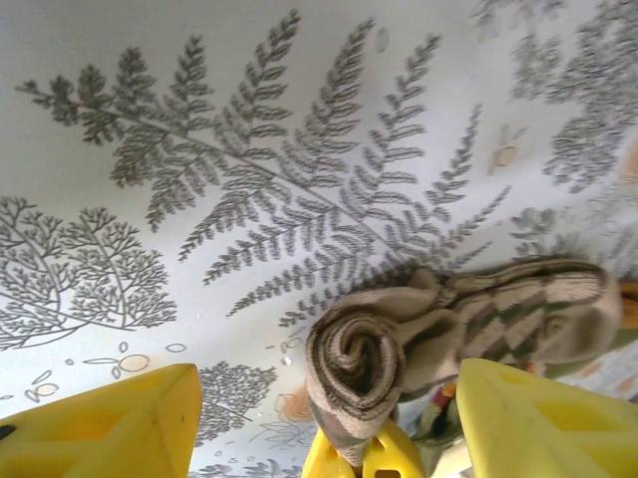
Work out how far the tight roll seen at x=359, y=357 is from the camera's viewpoint.
around 13.8 cm
Give the 3D distance separating the tight roll seen at x=359, y=357 and pixel x=141, y=62.
around 11.1 cm
Which is closer to where the photo was taken from, pixel x=230, y=415 or pixel x=141, y=62?
pixel x=141, y=62
